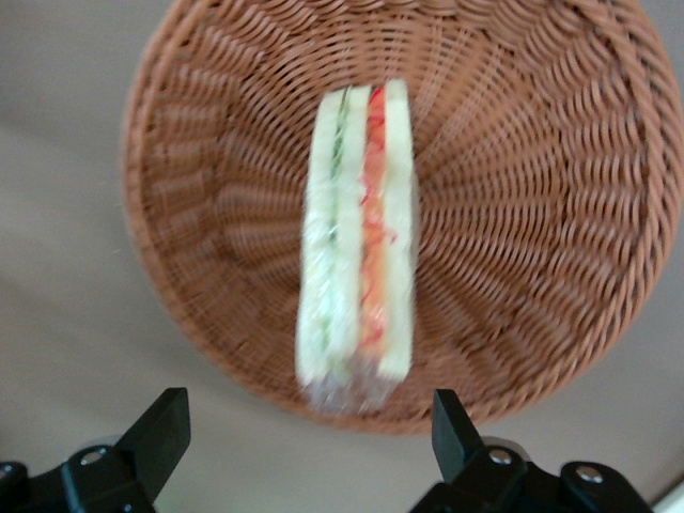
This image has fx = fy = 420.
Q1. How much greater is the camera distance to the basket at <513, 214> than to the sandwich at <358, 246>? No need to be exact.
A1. 7 centimetres.

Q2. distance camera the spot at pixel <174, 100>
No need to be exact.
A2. 22 centimetres.

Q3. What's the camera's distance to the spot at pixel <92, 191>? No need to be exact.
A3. 30 centimetres.

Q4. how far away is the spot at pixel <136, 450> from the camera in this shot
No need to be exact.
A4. 11 centimetres.

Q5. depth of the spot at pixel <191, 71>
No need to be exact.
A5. 22 centimetres.

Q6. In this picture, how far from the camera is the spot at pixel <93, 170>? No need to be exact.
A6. 29 centimetres.

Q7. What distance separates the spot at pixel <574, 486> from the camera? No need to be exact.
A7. 9 centimetres.

